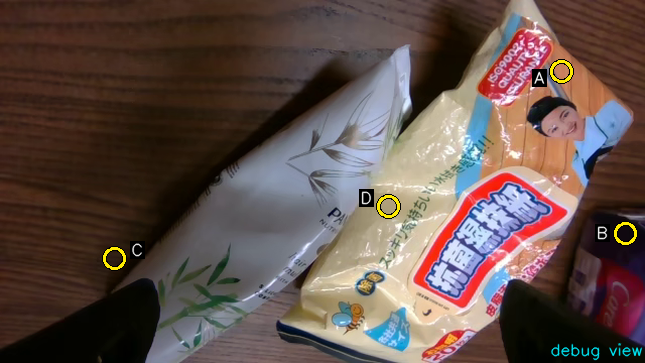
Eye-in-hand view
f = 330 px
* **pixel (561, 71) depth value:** 0.140 metres
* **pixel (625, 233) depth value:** 0.204 metres
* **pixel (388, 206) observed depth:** 0.163 metres
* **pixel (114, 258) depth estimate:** 0.184 metres
